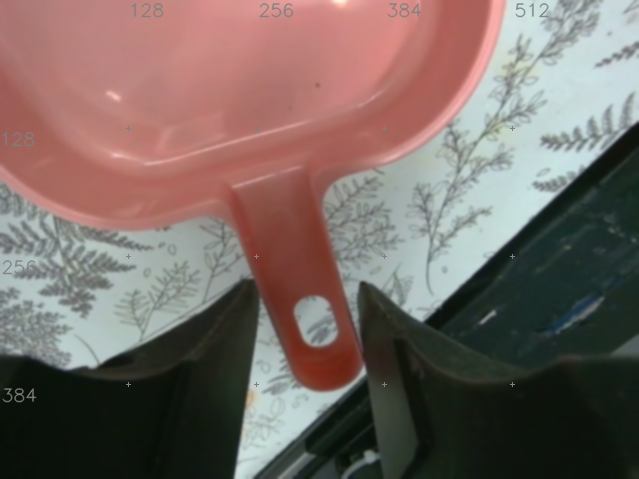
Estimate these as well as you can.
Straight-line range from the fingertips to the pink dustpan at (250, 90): 7.3 cm.
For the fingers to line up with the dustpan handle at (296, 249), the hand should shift 0.3 cm left.
